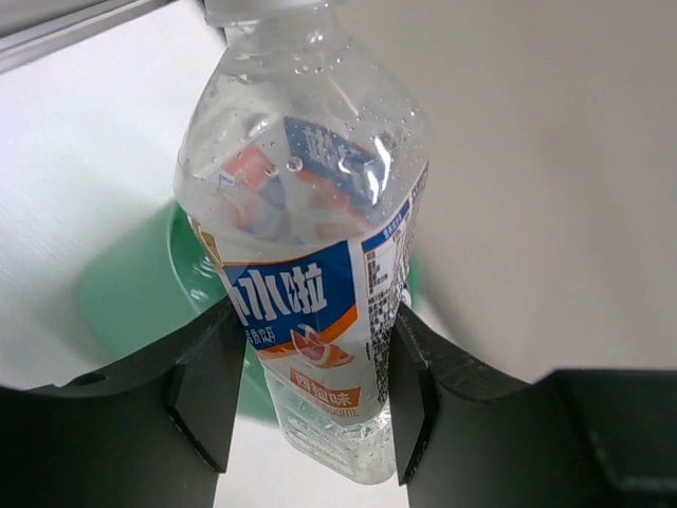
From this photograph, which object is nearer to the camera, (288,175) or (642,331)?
(288,175)

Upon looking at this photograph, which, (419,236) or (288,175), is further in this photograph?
(419,236)

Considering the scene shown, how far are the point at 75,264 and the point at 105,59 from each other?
0.795ft

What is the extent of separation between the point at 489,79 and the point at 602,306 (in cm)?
43.3

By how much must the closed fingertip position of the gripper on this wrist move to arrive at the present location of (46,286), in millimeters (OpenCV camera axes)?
(-269, 11, 247)

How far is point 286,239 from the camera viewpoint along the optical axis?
0.10m

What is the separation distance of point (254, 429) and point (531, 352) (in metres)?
0.61

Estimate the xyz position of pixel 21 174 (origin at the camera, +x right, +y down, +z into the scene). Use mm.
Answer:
(-301, -82, 400)

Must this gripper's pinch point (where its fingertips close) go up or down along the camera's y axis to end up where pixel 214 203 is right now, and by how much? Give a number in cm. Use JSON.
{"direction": "up", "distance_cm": 3.0}

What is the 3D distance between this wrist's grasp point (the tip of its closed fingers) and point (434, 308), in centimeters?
75.7

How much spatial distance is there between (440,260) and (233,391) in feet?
2.37

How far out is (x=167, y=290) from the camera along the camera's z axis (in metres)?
0.24

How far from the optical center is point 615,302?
678mm

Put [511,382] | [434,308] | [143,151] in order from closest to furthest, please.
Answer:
[511,382], [143,151], [434,308]

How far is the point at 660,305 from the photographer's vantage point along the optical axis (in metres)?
0.64

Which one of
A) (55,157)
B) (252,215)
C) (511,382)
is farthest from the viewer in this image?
(55,157)

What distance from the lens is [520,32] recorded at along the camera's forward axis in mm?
489

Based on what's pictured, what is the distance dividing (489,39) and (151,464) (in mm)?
583

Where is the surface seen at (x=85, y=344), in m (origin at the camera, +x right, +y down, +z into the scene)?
(-0.245, 0.086, 0.410)

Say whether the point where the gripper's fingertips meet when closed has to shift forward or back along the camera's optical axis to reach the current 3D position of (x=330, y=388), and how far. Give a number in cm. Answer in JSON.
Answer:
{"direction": "back", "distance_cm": 2.2}

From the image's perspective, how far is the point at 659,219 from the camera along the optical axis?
55.8 centimetres

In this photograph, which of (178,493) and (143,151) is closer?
(178,493)

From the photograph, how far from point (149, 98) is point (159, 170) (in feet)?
0.30

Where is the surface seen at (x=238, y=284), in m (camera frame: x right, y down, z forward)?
(-0.023, 0.007, 0.106)

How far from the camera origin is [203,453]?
91mm

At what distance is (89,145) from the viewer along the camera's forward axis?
44.7cm

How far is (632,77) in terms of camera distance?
1.540 feet
